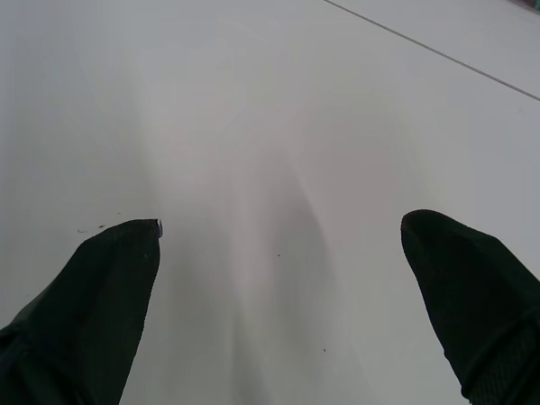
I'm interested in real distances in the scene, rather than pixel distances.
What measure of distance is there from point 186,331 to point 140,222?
4.8cm

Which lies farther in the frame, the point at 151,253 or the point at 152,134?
the point at 152,134

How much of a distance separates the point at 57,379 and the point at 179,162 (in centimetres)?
11.8

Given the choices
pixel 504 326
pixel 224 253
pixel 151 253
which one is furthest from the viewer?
pixel 224 253

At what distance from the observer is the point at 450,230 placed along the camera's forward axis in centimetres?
8.0

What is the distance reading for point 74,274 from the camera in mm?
65

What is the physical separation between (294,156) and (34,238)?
118 mm

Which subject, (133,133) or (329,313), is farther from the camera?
(133,133)

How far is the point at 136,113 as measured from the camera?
0.581 feet

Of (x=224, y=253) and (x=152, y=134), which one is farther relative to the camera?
(x=152, y=134)

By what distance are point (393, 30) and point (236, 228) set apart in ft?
0.731

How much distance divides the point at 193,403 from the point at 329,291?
64 millimetres

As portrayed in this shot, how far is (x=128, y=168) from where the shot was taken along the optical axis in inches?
6.15

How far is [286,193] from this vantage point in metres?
0.167

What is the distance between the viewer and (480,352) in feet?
0.220

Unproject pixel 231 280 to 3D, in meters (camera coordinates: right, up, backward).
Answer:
(-0.015, -0.030, -0.136)

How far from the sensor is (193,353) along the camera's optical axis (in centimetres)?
11.5

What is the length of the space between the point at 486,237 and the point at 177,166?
127 millimetres

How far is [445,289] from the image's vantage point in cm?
7.9

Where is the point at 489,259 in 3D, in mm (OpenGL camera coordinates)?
(42, -11, -68)

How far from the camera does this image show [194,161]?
0.167 m

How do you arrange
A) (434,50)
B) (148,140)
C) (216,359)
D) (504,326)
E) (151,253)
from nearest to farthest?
(504,326)
(151,253)
(216,359)
(148,140)
(434,50)

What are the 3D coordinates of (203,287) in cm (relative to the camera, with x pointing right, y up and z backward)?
(-2.5, -3.1, -13.1)
